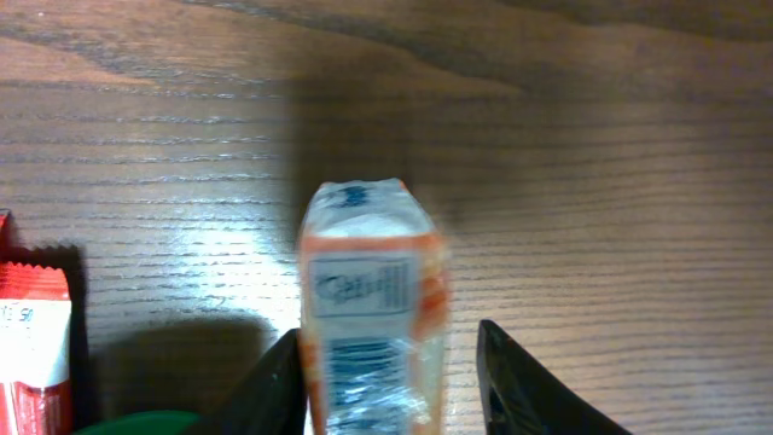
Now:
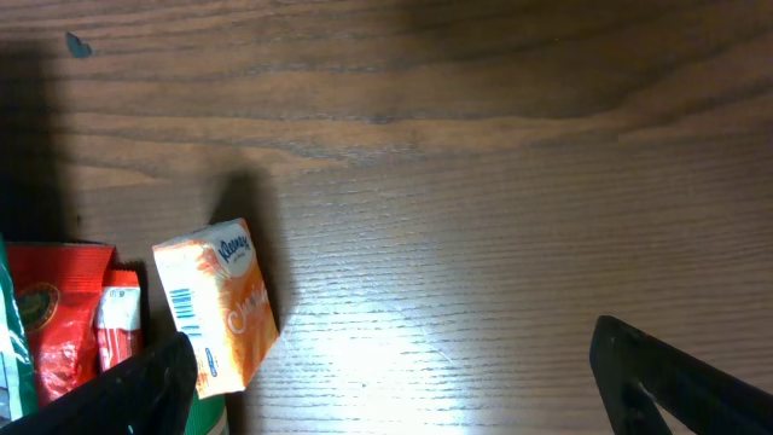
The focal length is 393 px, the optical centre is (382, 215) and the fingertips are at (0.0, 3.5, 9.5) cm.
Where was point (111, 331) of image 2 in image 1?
[4, 389]
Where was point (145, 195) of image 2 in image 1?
[89, 108]
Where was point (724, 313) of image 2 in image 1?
out of view
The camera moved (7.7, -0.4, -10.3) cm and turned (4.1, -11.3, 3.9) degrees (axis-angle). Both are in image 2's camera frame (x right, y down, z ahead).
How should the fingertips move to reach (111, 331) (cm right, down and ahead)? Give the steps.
Match in image 1: (4, 389)
Lens distortion: small
With the camera's turn undone = (4, 389) rotated by (-4.1, 11.3, -3.9) degrees = (133, 416)
Shift in y = 416 - 331 = 85 px
Pixels from centre = 416 - 215 = 201 px
Depth = (focal length · move down - pixels from centre · move ahead) / shift = (393 · (-0.4) - 201 · (-10.3)) / 85 = (-157.2 - (-2070.3)) / 85 = 1913.1 / 85 = 22.5 cm
Right of the camera ≈ -15.7 cm
Down from the camera ≈ 6.7 cm
From the fingertips = (right, down, depth) - fingertips = (-15.7, 6.7, 22.5) - (0.0, 3.5, 9.5) = (-15.7, 3.2, 13.0) cm
Between the fingers? no
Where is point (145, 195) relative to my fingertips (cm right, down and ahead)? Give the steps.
Match in image 1: (89, 108)
Lens distortion: small
With the camera's turn undone = (89, 108) rotated by (-4.1, 11.3, -3.9) degrees = (194, 163)
Shift in x = 194 - 145 = 49 px
Pixels from centre = 194 - 382 = -188 px
Depth = (focal length · move right - pixels from centre · move ahead) / shift = (393 · 7.7 - (-188) · (-10.3)) / 49 = (3026.1 - 1936.4) / 49 = 1089.7 / 49 = 22.2 cm
Right of the camera = (x - centre x) · depth / focal length = (145 - 382) · 22.2 / 393 = -13.4 cm
Down from the camera = (y - centre y) · depth / focal length = (195 - 215) · 22.2 / 393 = -1.1 cm
From the fingertips = (right, down, depth) - fingertips = (-13.4, -1.1, 22.2) - (0.0, 3.5, 9.5) = (-13.4, -4.6, 12.7) cm
Between the fingers? no
